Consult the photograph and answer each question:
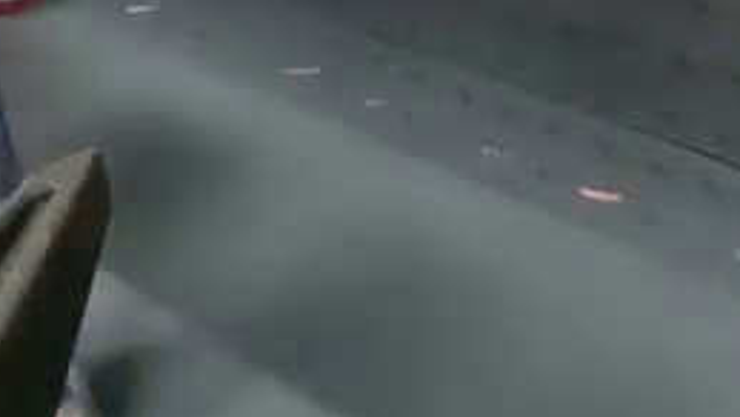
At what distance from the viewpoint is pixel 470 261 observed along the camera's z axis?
1.346ft

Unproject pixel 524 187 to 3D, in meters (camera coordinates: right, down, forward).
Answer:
(0.075, -0.010, 0.449)

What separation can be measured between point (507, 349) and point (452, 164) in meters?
0.125

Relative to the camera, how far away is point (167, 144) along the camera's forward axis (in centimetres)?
48.6

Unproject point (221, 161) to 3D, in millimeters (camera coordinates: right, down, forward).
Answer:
(-74, -24, 475)

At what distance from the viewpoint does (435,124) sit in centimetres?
46.5

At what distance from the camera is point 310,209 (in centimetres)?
44.2

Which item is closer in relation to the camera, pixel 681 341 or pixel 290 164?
pixel 681 341

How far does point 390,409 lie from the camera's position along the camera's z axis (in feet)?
1.137

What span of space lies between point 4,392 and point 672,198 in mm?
359

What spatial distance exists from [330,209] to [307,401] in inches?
4.53

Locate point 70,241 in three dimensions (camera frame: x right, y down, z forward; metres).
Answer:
(-0.035, 0.004, 0.111)

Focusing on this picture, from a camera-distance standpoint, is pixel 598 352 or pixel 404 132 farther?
pixel 404 132

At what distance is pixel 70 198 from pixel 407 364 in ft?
0.869

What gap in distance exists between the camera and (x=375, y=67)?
0.473m

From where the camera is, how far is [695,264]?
0.407 metres

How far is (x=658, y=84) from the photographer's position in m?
0.389

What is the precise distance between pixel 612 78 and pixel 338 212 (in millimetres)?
139

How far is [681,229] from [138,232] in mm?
246

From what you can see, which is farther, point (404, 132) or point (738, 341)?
point (404, 132)

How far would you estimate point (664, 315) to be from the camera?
38.3 centimetres
